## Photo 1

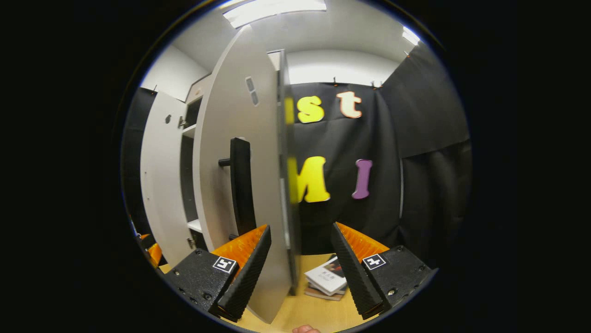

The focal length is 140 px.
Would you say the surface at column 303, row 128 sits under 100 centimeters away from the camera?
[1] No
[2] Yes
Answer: 2
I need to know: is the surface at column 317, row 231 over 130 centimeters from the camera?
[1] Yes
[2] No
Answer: 2
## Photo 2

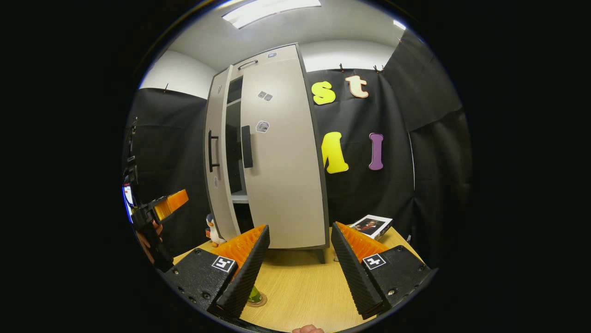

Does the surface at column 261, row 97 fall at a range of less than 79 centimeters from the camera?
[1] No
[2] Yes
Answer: 2
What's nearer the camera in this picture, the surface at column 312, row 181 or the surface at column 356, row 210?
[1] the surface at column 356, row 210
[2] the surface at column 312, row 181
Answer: 2
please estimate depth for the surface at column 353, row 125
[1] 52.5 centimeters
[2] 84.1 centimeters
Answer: 2
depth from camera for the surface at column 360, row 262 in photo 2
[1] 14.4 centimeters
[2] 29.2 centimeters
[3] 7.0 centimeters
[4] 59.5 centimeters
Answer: 3
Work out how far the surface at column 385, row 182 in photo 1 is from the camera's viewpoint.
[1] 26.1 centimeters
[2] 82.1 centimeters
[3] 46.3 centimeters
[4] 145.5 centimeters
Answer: 2
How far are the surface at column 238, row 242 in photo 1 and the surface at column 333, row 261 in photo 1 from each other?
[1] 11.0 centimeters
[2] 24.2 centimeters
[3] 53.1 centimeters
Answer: 3
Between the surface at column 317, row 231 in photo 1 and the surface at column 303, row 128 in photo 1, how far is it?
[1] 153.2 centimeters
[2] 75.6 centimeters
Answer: 2
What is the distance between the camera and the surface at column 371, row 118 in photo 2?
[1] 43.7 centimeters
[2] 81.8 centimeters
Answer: 2
